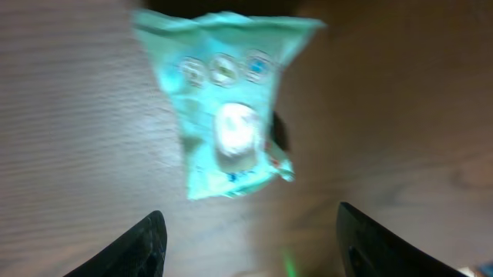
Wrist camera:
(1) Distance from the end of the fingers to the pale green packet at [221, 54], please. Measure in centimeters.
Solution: 7.6
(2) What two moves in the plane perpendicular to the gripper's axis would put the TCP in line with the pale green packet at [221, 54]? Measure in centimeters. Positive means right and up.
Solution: [-1.1, 5.8]
